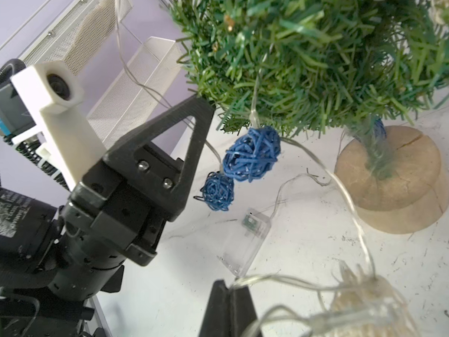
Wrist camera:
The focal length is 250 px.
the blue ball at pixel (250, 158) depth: 5.7 in
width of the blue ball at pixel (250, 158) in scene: 1.0 in
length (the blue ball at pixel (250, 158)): 1.5 in
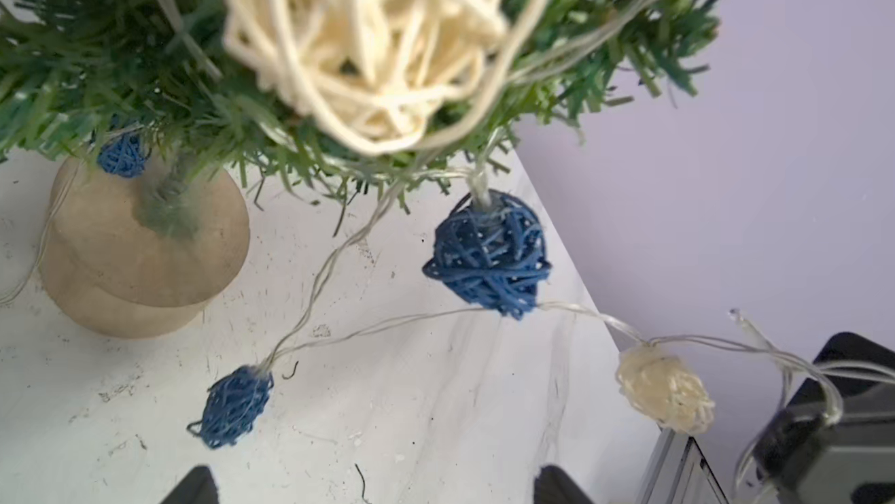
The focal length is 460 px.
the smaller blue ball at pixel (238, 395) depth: 7.5 in
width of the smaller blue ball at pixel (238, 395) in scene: 0.9 in
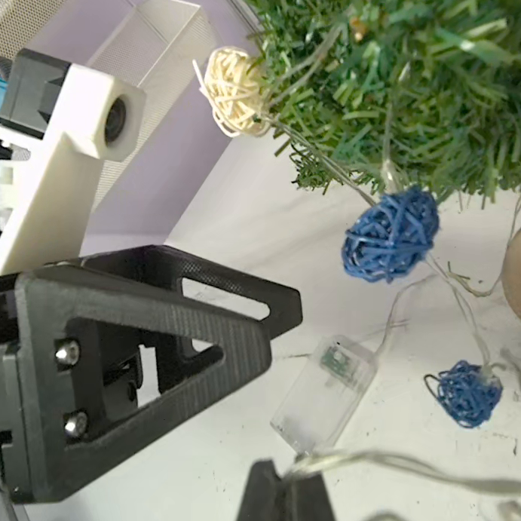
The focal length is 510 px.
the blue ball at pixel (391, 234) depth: 6.5 in
